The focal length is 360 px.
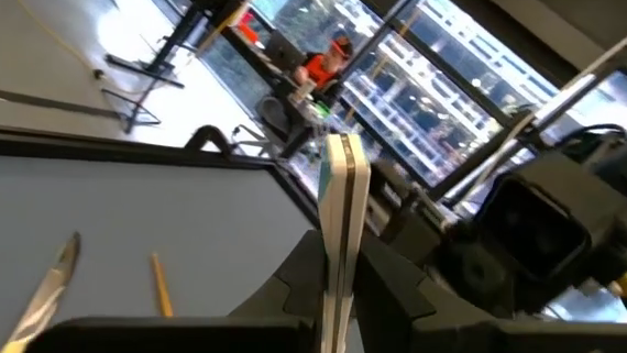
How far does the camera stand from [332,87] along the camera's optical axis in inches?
129.86

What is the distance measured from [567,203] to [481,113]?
10.898ft

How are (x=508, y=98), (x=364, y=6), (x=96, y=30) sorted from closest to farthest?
(x=96, y=30), (x=508, y=98), (x=364, y=6)

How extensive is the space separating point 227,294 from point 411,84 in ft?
10.738

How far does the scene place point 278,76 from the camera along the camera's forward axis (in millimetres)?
2124

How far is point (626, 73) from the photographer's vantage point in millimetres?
2774

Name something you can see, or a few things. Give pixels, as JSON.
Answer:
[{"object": "clear greenish utensil", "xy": [342, 217]}]

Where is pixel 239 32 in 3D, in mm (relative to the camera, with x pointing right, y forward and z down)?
(-491, 2335, -947)

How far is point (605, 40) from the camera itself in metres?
2.726

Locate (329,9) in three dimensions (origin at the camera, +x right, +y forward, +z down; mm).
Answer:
(154, 3552, -1657)

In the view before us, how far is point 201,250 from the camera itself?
399mm

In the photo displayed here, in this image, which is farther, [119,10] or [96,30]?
[119,10]

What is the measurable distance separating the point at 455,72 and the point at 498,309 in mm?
3385

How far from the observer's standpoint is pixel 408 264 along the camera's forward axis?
0.267ft

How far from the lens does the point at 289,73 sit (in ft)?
7.830

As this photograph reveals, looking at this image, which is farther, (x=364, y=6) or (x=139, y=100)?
(x=364, y=6)

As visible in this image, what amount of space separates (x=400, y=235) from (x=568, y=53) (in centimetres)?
338.1

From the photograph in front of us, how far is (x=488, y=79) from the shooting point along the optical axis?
3.111 metres
